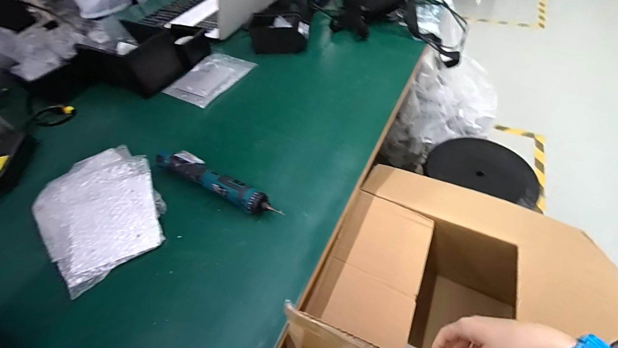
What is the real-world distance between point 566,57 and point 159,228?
110.03 inches

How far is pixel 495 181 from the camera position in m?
0.781

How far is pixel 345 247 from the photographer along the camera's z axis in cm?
53.1

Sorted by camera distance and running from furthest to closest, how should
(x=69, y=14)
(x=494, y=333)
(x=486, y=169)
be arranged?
(x=69, y=14) > (x=486, y=169) > (x=494, y=333)

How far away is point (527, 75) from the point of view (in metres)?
2.097

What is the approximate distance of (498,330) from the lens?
29.0cm

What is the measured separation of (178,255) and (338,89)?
48.6 cm

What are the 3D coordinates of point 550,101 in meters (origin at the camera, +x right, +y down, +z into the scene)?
(1.870, -0.562, 2.042)

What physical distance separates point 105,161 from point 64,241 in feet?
0.536

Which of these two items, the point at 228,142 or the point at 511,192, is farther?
the point at 511,192

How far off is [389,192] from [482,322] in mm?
326

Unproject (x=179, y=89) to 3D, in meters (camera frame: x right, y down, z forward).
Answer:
(-0.347, -0.226, 0.707)

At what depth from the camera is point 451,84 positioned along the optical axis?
3.256 feet

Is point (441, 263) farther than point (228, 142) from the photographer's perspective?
Yes

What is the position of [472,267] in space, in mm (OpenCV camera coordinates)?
(406, 233, 656)

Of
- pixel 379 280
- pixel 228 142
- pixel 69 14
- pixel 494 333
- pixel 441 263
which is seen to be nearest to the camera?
pixel 494 333

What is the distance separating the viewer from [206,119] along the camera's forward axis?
623 millimetres

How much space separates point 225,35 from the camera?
0.846m

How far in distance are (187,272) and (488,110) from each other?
1.140 m

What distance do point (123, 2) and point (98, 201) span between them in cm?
103.9

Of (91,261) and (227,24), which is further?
(227,24)

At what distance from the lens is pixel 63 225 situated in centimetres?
43.6

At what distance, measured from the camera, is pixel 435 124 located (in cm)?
99.5
